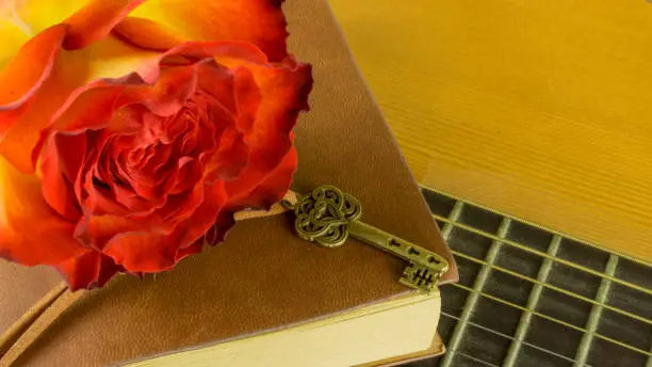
Prompt: Is distance camera to the gold key smaller than 70 cm? Return JSON.
Response: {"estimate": true}

Prompt: what is the distance from camera to the surface at (477, 126) minus the distance to the surface at (367, 136)
(Unit: centimeters) Return JSON.
Response: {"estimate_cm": 9.1}

Prompt: Could you estimate how far the surface at (97, 104) is from the camera (centimeters)? Return JSON.
Response: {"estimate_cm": 37.3}

Prompt: What's the distance to the surface at (25, 305) from the camera position (centimeters)? Return JSON.
Response: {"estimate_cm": 44.9}

Prompt: What is the distance between the gold key located at (344, 222) and the surface at (477, 126), measured point to point (centimeters)? Return JSON.
Response: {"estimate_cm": 14.2}

